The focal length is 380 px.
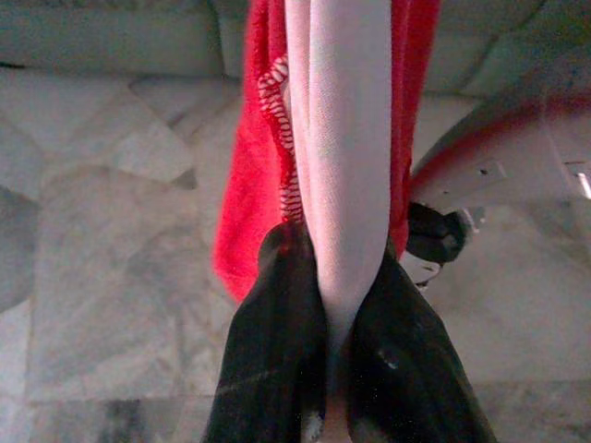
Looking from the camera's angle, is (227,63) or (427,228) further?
(227,63)

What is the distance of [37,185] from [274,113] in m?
0.788

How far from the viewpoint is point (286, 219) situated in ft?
0.308

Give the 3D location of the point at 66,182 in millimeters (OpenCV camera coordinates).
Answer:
(-454, -82, 710)

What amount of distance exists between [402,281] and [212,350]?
1.980ft

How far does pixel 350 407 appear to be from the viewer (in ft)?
0.220

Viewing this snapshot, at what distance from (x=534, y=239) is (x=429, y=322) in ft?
2.845

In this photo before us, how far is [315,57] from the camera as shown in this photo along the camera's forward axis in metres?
0.060

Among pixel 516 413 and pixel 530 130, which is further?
pixel 516 413

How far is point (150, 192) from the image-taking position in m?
0.712

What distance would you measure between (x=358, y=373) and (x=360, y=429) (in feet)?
0.035

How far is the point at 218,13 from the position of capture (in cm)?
59.1

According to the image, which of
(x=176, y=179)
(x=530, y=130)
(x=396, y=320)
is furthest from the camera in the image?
(x=176, y=179)

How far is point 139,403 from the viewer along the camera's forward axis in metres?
0.571

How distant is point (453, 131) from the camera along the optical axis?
0.306 meters

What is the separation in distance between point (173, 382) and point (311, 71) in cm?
62.8

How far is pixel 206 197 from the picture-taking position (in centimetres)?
71.7

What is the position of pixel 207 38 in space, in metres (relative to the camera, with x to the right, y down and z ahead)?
(-0.171, -0.341, 0.670)

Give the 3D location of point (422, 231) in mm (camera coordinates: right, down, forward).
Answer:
(117, 6, 356)

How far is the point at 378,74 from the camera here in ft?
0.192

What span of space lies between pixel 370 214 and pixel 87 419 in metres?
0.667

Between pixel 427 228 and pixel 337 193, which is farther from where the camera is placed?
pixel 427 228

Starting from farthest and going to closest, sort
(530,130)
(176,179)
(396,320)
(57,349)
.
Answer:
(176,179) → (57,349) → (530,130) → (396,320)
